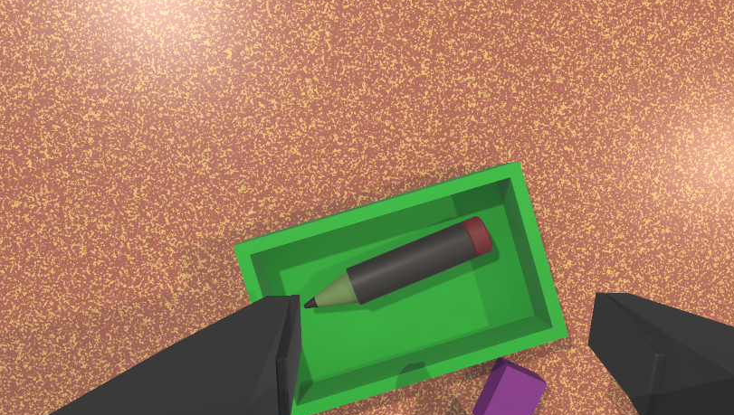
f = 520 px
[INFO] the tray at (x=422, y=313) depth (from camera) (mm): 252
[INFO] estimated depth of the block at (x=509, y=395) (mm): 243
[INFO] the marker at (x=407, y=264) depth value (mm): 232
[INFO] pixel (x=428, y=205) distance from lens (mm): 250
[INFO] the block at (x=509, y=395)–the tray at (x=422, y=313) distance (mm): 55
